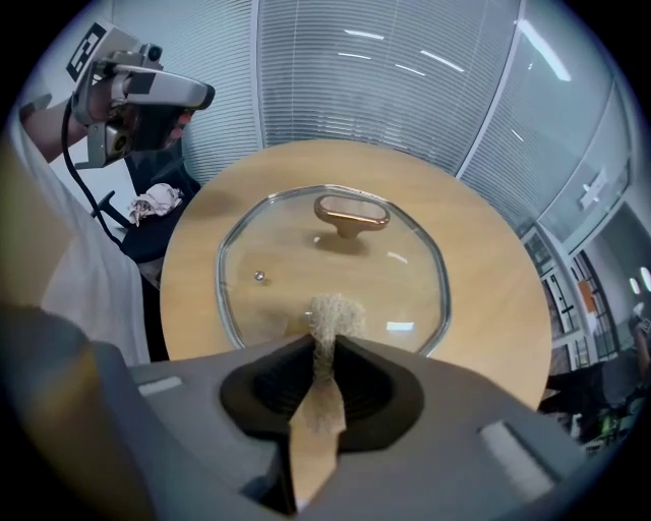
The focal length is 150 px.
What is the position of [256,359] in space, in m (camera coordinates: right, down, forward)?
(-0.035, 0.050, 0.065)

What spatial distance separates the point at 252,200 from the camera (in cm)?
25.0

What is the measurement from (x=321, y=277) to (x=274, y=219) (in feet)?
0.396

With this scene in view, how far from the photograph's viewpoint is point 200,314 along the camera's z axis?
130 mm

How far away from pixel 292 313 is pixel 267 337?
0.107ft

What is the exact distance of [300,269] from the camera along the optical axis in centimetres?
17.5

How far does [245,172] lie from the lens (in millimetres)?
322

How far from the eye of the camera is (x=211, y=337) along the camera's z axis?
0.392ft

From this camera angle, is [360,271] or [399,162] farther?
[399,162]

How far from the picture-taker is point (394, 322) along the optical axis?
0.481 ft

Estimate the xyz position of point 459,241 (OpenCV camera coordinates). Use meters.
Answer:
(0.260, -0.036, 0.245)

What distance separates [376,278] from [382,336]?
0.217ft

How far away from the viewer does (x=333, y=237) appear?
20.9cm

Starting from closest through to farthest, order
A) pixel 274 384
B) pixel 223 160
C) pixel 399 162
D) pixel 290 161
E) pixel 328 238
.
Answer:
pixel 274 384
pixel 328 238
pixel 290 161
pixel 399 162
pixel 223 160

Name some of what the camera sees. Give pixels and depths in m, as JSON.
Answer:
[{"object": "handle", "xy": [350, 211], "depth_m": 0.134}, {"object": "lid", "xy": [304, 254], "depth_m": 0.187}]

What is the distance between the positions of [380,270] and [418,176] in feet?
1.436

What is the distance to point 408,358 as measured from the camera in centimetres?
6.4

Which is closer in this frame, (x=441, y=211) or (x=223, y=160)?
(x=441, y=211)
